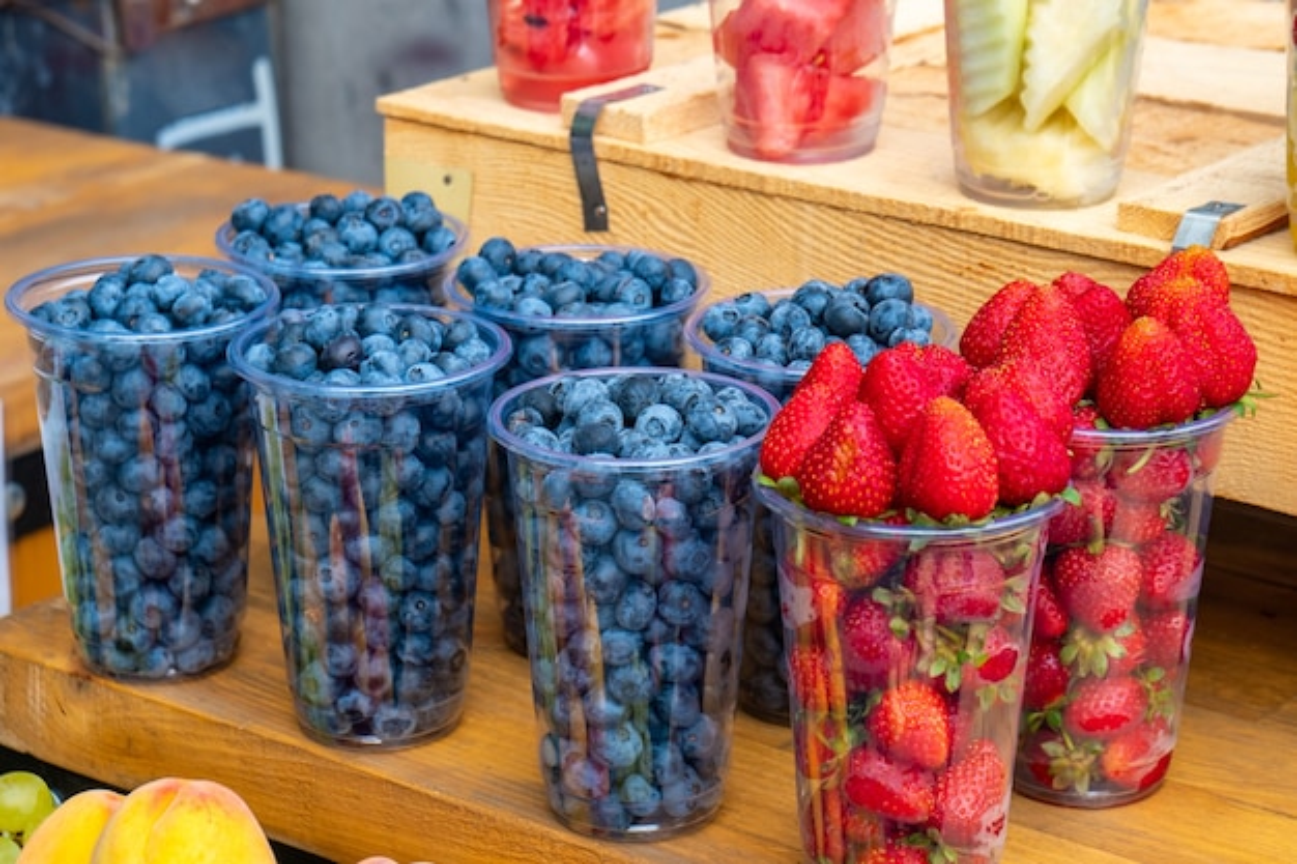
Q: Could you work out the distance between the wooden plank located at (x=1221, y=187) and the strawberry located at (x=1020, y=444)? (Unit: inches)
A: About 10.5 inches, straight-line.
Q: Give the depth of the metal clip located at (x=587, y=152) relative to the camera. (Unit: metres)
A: Estimated at 1.307 metres.
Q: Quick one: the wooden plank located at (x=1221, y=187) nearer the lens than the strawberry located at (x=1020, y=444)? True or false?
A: False.
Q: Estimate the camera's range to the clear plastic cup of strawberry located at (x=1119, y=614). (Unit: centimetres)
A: It's roughly 104.5 centimetres from the lens.
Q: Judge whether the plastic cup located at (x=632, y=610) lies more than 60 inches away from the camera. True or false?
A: False.
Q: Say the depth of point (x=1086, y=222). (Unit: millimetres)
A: The camera is 1174 millimetres from point (x=1086, y=222).
